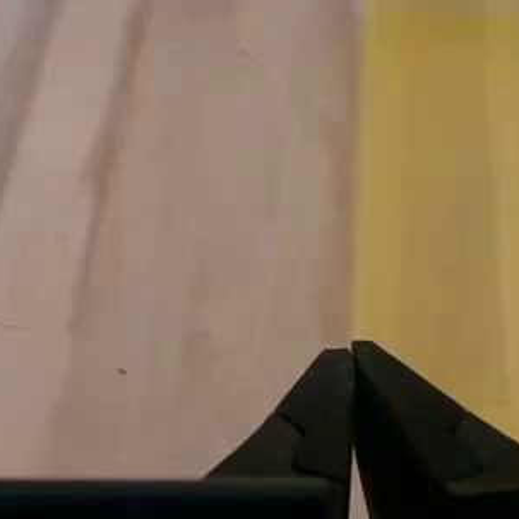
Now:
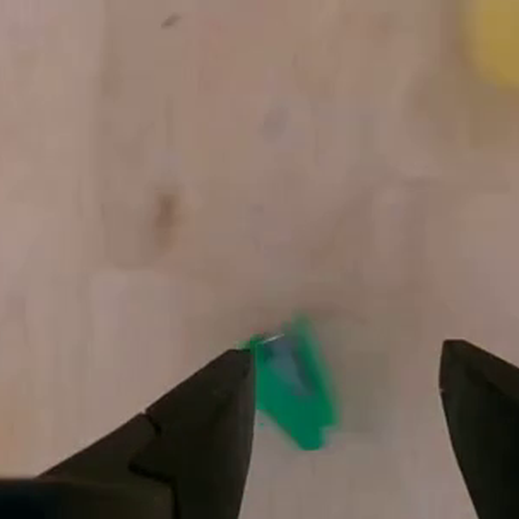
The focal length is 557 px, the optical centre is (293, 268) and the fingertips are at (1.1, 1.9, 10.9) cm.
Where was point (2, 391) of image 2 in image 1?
out of view
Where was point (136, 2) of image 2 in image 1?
[95, 355]
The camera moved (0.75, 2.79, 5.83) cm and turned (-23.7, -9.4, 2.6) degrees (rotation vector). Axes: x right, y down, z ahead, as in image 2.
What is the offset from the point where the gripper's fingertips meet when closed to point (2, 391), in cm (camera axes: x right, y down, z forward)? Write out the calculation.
In image 1: out of view, so can't triangulate
Depth ≈ 19.2 cm
Right of the camera = (x − centre x) × depth ÷ focal length = (2 − 293) × 19.2 ÷ 557 = -10.0 cm
Down from the camera = (y − centre y) × depth ÷ focal length = (391 − 268) × 19.2 ÷ 557 = 4.2 cm
Offset = (right, down, depth) − fingertips = (-10.0, 4.2, 19.2) − (1.1, 1.9, 10.9) = (-11.1, 2.3, 8.3) cm
Between the fingers? no
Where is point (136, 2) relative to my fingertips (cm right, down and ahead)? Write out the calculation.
In image 1: (95, 355)
Lens distortion: small
Without the rotation = (95, 355) rotated by (23.7, 9.4, -2.6) degrees = (190, 128)
Shift in y = 128 − 2 = 126 px
Pixels from centre = 128 − 268 = -140 px
Depth = (focal length × move down − pixels from centre × move ahead) ÷ shift = (557 × 2.79 − (-140) × 5.83) ÷ 126 = (1554.03 − (-816.2)) ÷ 126 = 2370.23 ÷ 126 = 18.8 cm
Right of the camera ≈ -5.4 cm
Down from the camera ≈ -9.1 cm
Offset = (right, down, depth) − fingertips = (-5.4, -9.1, 18.8) − (1.1, 1.9, 10.9) = (-6.5, -11.0, 7.9) cm
Between the fingers? no
